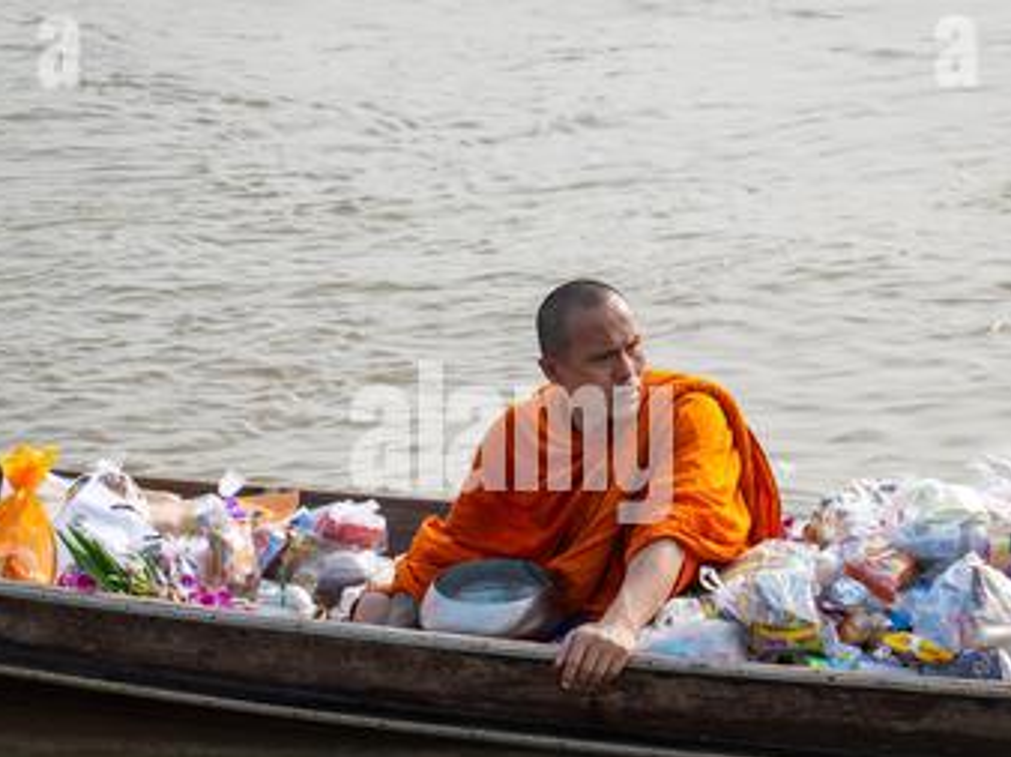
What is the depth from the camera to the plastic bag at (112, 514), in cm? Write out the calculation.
Edge pixels: (117, 465), (117, 561)
True size parallel to the image plane ≈ 26.6 cm
Apparent size = 561 - 465 = 96 px
Focal length ≈ 2120 px
Depth = focal length × true size / apparent size = 2120 × 26.6 / 96 = 587.4 cm
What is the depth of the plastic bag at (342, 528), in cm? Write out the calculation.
Edge pixels: (307, 524), (386, 524)
True size parallel to the image plane ≈ 22.9 cm
Apparent size = 386 - 307 = 79 px
Depth = focal length × true size / apparent size = 2120 × 22.9 / 79 = 614.5 cm
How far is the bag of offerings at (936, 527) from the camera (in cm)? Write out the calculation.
Edge pixels: (896, 522), (990, 522)
True size parallel to the image plane ≈ 23.3 cm
Apparent size = 990 - 896 = 94 px
Depth = focal length × true size / apparent size = 2120 × 23.3 / 94 = 525.5 cm
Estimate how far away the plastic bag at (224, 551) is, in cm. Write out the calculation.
Edge pixels: (216, 494), (234, 594)
True size parallel to the image plane ≈ 28.1 cm
Apparent size = √((234 - 216)² + (594 - 494)²) = 102 px
Depth = focal length × true size / apparent size = 2120 × 28.1 / 102 = 584.0 cm
